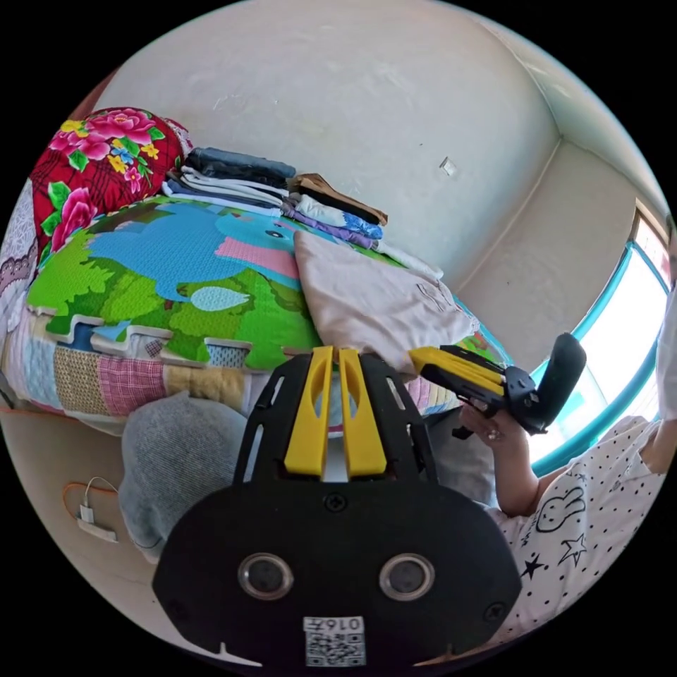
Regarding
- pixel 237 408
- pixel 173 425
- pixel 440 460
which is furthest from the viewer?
pixel 440 460

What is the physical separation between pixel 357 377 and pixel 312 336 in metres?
0.13

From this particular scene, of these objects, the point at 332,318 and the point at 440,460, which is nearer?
the point at 332,318

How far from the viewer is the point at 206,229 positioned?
0.28 meters

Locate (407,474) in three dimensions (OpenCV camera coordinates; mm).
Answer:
(23, 44, 55)

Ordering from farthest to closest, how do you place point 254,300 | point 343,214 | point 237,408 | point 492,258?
point 492,258 > point 343,214 > point 254,300 > point 237,408

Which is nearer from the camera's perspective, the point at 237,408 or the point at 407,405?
the point at 407,405

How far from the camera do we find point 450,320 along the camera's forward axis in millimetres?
431

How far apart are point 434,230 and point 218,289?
58.30 inches

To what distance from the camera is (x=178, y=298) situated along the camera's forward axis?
157 millimetres

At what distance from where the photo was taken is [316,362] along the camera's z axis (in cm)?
10.7

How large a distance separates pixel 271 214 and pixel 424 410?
0.66m

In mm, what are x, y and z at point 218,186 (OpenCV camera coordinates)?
(-335, -435, 383)

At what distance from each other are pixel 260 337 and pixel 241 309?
4.2 cm

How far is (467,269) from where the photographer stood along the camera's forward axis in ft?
5.45

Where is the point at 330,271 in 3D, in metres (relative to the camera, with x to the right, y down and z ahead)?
(-0.015, -0.122, 0.320)

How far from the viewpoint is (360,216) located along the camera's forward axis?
662 mm

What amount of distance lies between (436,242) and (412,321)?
134.1 cm

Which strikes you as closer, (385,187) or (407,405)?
(407,405)

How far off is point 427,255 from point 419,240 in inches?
7.13

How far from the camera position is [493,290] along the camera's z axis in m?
1.54

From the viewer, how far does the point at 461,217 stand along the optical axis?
114.9cm

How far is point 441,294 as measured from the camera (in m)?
0.56
